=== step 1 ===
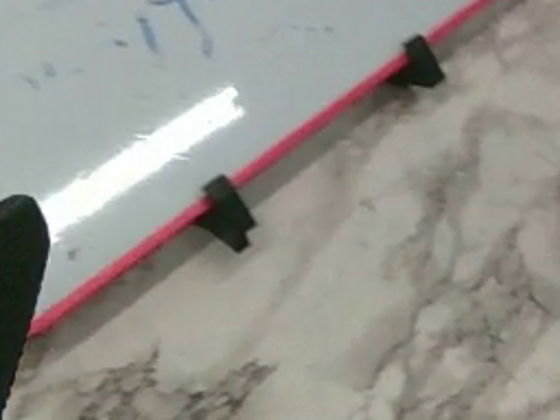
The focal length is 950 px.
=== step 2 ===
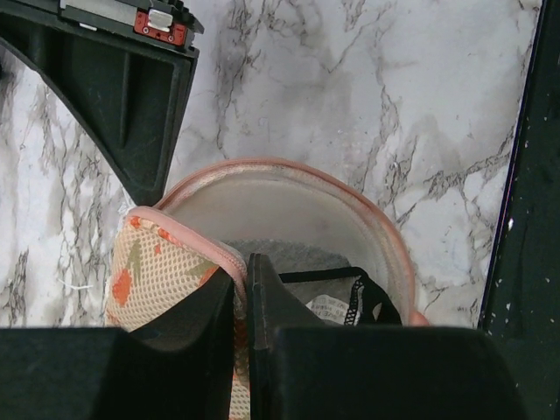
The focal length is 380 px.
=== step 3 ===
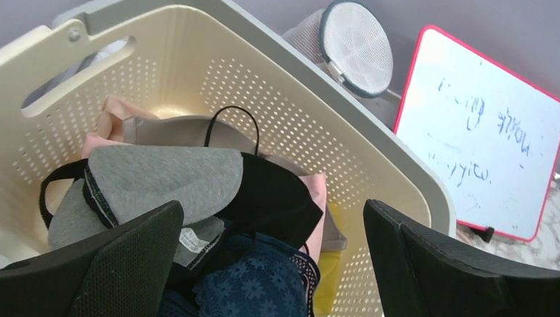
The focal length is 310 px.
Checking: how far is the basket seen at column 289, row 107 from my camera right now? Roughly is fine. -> 36 centimeters
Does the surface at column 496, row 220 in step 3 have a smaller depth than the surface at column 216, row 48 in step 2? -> Nope
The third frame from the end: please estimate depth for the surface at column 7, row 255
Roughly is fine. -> 14 centimeters
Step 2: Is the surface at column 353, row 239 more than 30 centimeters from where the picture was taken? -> Nope
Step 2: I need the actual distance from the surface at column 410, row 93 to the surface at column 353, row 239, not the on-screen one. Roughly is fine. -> 12 centimeters
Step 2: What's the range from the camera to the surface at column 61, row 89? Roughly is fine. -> 17 centimeters
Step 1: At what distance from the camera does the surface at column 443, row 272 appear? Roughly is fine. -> 50 centimeters
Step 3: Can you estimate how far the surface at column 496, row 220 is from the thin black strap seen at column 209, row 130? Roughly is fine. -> 57 centimeters
